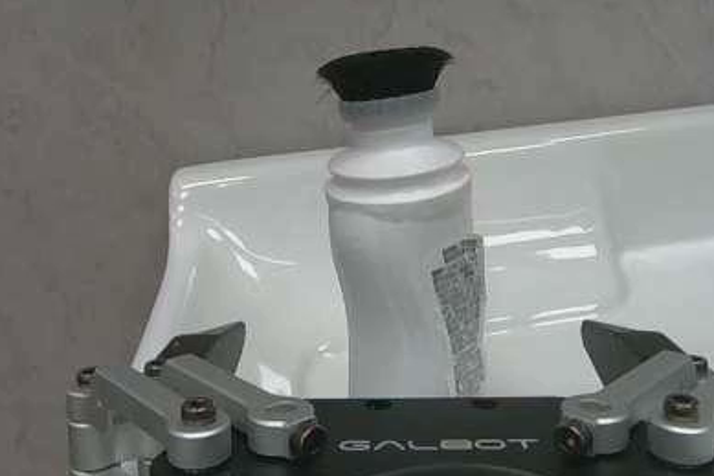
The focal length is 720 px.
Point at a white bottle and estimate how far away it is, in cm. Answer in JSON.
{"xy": [408, 256], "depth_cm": 17.6}
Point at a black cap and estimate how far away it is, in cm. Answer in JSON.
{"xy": [371, 76], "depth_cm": 17.5}
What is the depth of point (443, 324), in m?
0.19
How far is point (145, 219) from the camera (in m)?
0.37
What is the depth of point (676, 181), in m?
0.36
